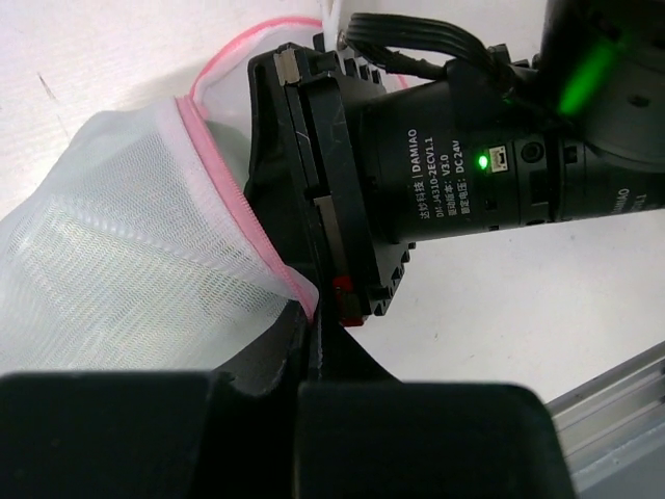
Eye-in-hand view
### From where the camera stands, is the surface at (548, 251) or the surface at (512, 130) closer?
surface at (512, 130)

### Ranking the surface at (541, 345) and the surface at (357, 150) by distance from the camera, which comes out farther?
surface at (541, 345)

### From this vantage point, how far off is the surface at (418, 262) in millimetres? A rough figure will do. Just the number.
321

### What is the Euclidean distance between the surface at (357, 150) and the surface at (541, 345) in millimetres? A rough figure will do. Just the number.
309

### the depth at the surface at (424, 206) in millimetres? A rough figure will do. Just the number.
134

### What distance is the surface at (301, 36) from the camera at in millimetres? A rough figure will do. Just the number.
275

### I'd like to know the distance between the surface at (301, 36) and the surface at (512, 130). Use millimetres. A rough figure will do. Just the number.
205

